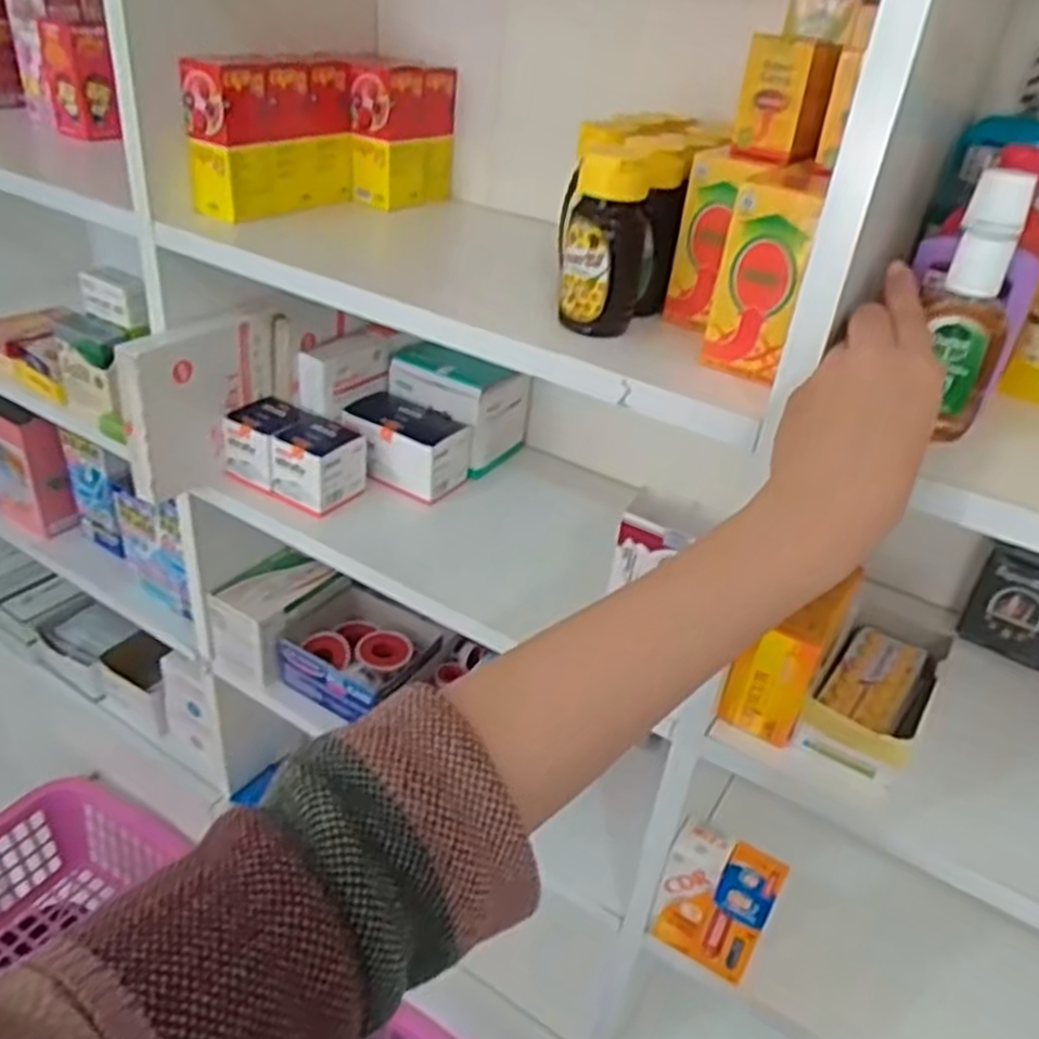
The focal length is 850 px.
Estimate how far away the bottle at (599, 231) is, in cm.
49.9
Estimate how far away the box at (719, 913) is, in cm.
62.2
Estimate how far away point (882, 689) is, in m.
0.55
